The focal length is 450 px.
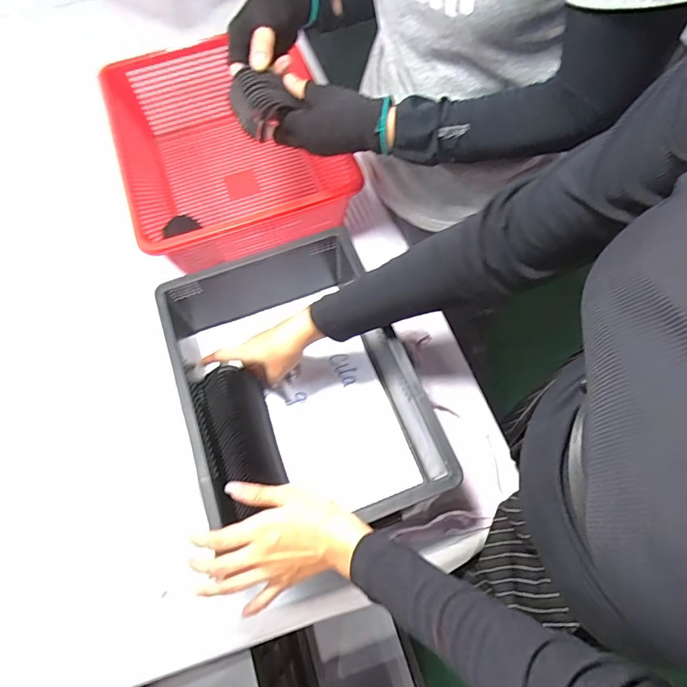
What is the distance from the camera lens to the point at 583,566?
0.35m

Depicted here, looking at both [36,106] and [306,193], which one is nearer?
[306,193]

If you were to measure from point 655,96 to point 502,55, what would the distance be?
0.22 meters

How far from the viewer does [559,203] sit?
1.034 feet

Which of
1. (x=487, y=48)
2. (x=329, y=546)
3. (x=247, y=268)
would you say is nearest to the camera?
(x=329, y=546)

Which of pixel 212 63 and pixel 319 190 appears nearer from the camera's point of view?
pixel 319 190

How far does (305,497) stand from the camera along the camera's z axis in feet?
1.36

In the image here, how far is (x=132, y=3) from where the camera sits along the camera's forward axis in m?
1.06

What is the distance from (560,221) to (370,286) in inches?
7.43

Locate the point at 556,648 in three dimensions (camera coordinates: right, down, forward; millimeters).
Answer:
(133, 191, 281)

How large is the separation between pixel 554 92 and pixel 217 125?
23.80 inches

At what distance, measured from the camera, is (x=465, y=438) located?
573 millimetres

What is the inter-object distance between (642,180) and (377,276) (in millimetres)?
239

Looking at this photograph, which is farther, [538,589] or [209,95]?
[209,95]

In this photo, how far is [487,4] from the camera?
1.261 feet

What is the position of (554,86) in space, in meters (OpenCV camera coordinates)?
(0.198, -0.242, 0.424)

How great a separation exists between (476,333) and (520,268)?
44.5 cm

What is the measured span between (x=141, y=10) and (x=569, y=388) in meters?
1.27

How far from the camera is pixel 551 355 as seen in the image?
824 millimetres

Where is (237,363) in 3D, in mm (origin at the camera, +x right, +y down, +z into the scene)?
(-130, 25, 550)

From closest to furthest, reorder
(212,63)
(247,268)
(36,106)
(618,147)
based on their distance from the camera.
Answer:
(618,147) < (247,268) < (212,63) < (36,106)

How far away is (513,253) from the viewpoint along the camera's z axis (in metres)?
0.38

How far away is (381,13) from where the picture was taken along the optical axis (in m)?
0.49
